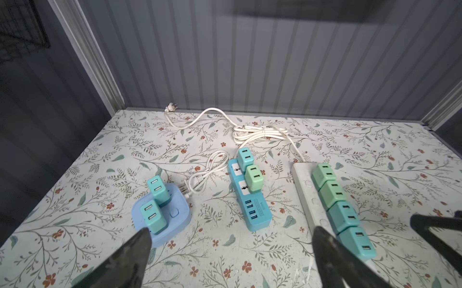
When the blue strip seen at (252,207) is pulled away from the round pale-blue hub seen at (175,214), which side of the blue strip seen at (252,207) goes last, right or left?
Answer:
Left.
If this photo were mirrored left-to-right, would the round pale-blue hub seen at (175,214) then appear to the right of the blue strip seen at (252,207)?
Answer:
Yes.
